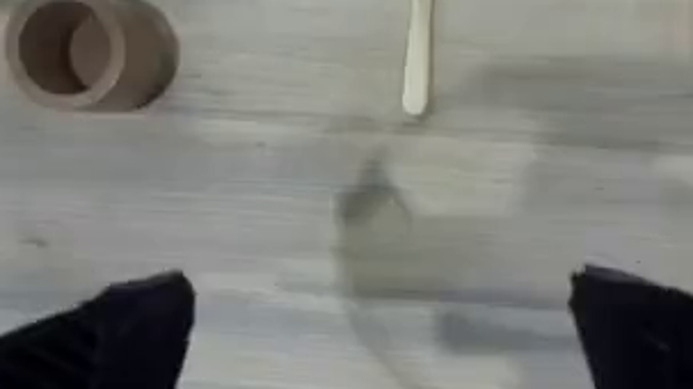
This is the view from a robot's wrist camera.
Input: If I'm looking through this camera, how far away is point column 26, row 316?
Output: 46.9 cm.
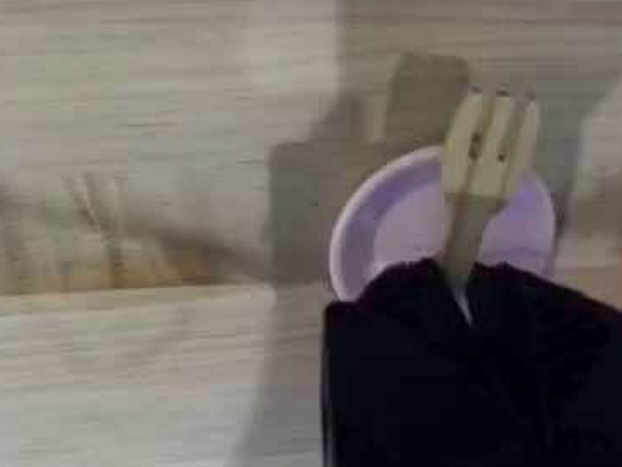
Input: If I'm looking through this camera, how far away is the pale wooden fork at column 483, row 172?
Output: 19.4 cm.
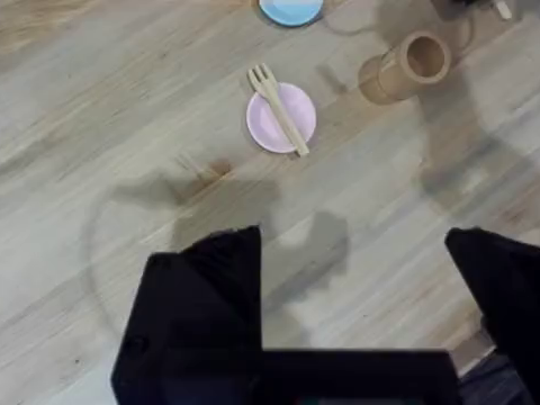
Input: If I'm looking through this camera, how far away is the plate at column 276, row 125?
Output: 46.5 cm.
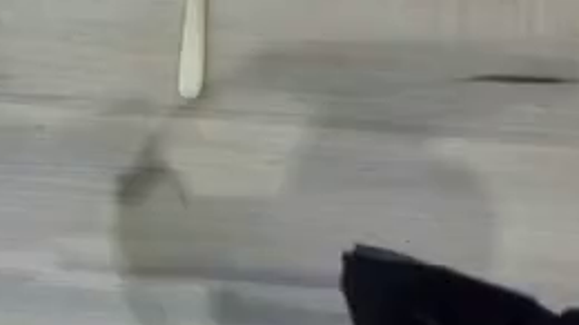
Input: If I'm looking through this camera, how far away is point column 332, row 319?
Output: 45.7 cm.
